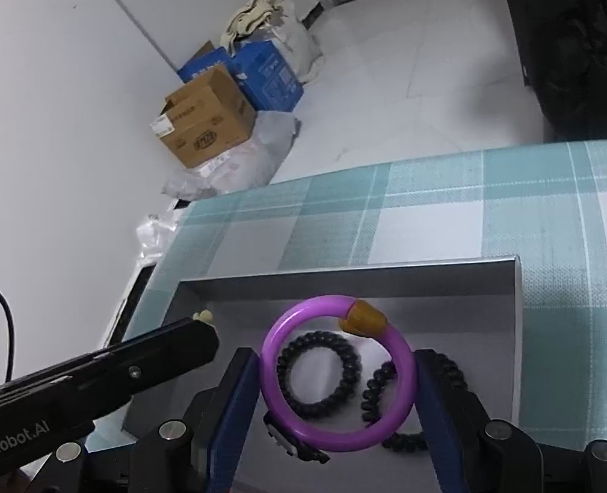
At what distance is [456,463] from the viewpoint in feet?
0.210

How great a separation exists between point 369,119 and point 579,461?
1131 mm

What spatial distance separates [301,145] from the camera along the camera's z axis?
46.28 inches

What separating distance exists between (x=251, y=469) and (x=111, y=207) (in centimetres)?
105.9

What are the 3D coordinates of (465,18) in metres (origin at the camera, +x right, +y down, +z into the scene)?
(0.653, -0.969, 1.234)

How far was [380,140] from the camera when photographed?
1.000 m

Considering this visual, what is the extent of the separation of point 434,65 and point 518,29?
0.817 m

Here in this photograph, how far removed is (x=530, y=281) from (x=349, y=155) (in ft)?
2.990

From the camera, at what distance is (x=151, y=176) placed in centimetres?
115.4

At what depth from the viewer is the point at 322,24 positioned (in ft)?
6.353

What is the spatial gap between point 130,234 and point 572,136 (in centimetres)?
115.1

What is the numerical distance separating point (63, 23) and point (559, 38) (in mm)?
1261

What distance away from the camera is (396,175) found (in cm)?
26.2

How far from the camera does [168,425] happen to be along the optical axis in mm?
77

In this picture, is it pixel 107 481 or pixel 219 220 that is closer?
pixel 107 481

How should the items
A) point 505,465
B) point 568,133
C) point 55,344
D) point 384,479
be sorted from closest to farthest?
point 505,465
point 384,479
point 568,133
point 55,344

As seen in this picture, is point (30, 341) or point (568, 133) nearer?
point (568, 133)

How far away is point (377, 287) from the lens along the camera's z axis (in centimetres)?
15.5

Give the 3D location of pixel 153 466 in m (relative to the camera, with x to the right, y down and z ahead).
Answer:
(-0.032, 0.045, 0.063)

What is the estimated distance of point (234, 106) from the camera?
1.069 m

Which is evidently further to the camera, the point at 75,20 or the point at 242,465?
the point at 75,20

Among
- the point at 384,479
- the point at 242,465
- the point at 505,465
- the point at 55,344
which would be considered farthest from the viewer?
the point at 55,344

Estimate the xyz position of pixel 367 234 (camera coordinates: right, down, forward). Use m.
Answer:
(0.042, -0.008, 0.242)
